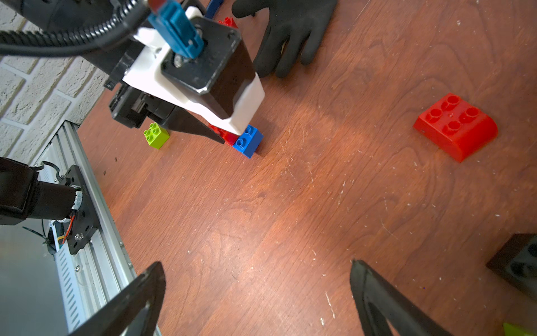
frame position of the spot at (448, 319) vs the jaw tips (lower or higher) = lower
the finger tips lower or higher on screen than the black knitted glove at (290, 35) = lower
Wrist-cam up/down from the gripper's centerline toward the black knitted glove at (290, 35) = up
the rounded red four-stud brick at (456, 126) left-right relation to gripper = right
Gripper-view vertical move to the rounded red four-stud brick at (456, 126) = up
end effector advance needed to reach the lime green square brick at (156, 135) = 246 mm
